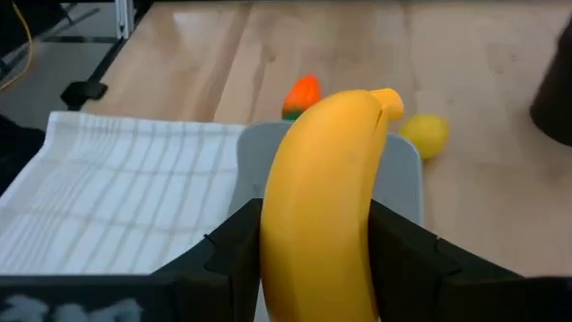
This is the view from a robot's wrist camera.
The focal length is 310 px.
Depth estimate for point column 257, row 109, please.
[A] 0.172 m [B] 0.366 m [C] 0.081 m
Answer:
[B] 0.366 m
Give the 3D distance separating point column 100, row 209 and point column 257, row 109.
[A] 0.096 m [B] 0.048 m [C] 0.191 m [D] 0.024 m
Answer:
[C] 0.191 m
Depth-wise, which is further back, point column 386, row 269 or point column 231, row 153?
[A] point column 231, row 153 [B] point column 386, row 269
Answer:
[A] point column 231, row 153
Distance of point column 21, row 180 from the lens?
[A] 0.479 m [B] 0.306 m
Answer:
[B] 0.306 m
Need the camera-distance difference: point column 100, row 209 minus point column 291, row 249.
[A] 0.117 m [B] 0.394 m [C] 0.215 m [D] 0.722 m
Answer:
[C] 0.215 m
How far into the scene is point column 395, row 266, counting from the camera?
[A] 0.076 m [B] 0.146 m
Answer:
[A] 0.076 m
